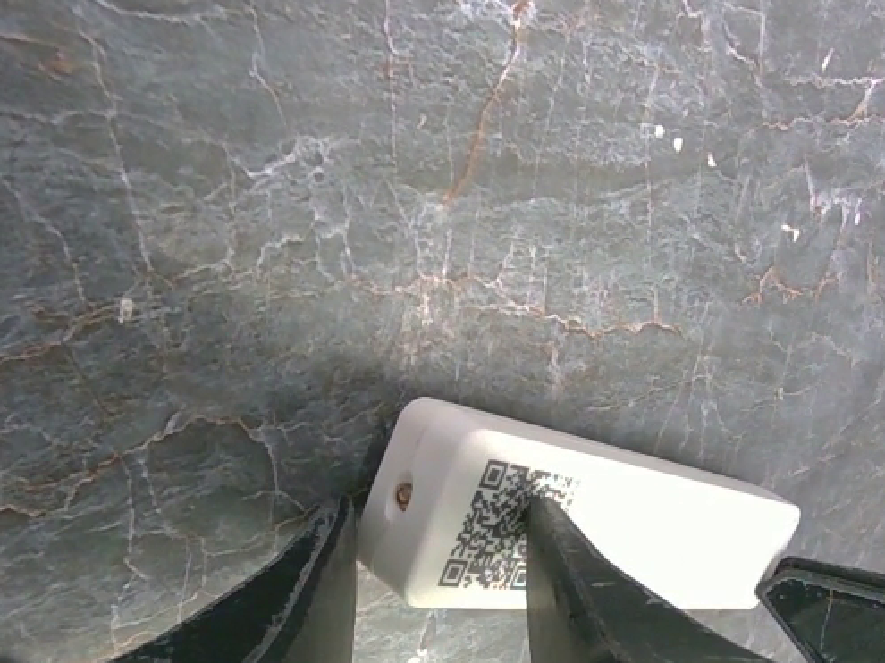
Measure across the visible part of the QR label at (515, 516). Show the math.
Physical size ≈ 2.5 cm
Edges: (487, 586), (534, 470)
Size in the image = √((534 - 487)² + (586 - 470)²) = 125 px
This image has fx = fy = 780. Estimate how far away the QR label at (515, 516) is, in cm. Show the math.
Depth = focal length × physical size / size in the image = 780 × 2.5 / 125 = 15.6 cm
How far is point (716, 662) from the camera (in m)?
0.074
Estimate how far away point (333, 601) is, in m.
0.111
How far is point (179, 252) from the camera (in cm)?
11.6
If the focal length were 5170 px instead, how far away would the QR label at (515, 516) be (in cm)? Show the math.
Depth = focal length × physical size / size in the image = 5170 × 2.5 / 125 = 103.4 cm
